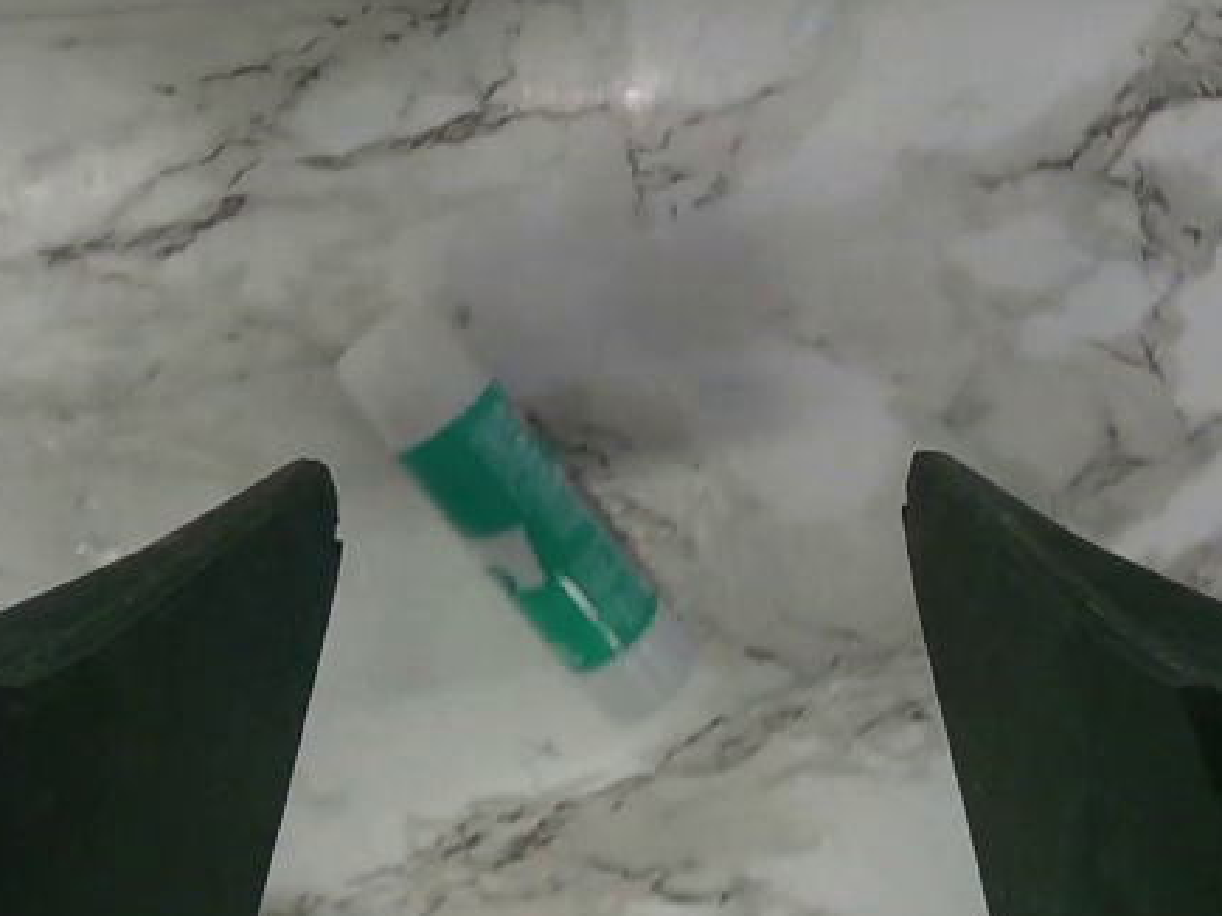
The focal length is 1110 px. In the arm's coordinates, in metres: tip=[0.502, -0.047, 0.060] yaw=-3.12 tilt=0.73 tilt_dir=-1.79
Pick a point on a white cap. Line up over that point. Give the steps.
White cap: at (408, 372)
Going straight down, the gripper lands at: (581, 413)
Offset right in the picture ≈ -0.029 m
Offset up in the picture ≈ 0.010 m
Picture right, in the arm's axes = (cos(yaw), sin(yaw)) = (cos(-3.12), sin(-3.12)) = (-1.000, -0.022)
Picture up, in the arm's axes = (-sin(yaw), cos(yaw)) = (0.022, -1.000)
Move = offset right × picture right + offset up × picture up = -0.029 × (-1.000, -0.022) + 0.010 × (0.022, -1.000) = (0.029, -0.009) m
Goal = tip + move = (0.502, -0.047) + (0.029, -0.009) = (0.531, -0.056) m
Length of the move = √(0.029² + (-0.009)²) = 0.030 m
Lined up to begin with (within 0.02 m)? 0.030 ≥ 0.02, so no
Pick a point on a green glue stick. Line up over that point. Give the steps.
Green glue stick: at (450, 425)
Going straight down, the gripper lands at: (581, 413)
Offset right in the picture ≈ -0.022 m
Offset up in the picture ≈ 0.003 m
Picture right, in the arm's axes = (cos(yaw), sin(yaw)) = (cos(-3.12), sin(-3.12)) = (-1.000, -0.022)
Picture up, in the arm's axes = (-sin(yaw), cos(yaw)) = (0.022, -1.000)
Move = offset right × picture right + offset up × picture up = -0.022 × (-1.000, -0.022) + 0.003 × (0.022, -1.000) = (0.022, -0.003) m
Goal = tip + move = (0.502, -0.047) + (0.022, -0.003) = (0.524, -0.050) m
Length of the move = √(0.022² + (-0.003)²) = 0.022 m
Lined up to begin with (within 0.02 m)? 0.022 ≥ 0.02, so no
